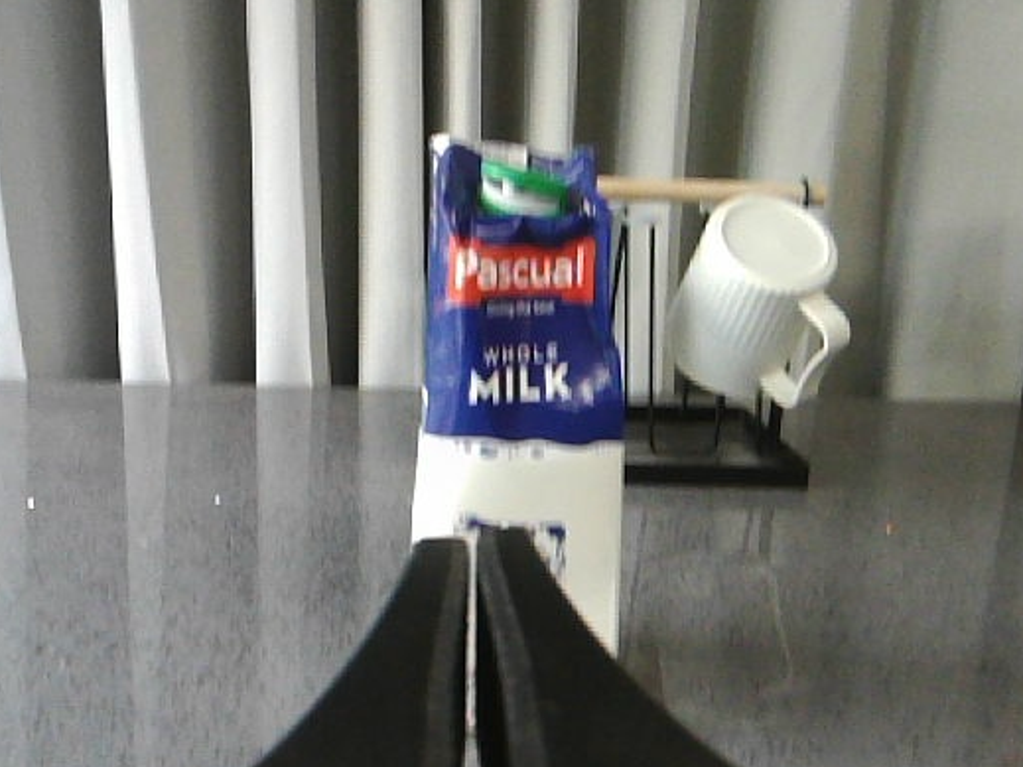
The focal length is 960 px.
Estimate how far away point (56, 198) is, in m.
0.75
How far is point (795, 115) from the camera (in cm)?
73.1
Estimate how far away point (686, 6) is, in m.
0.70
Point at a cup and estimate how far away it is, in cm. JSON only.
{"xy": [750, 306], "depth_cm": 54.3}
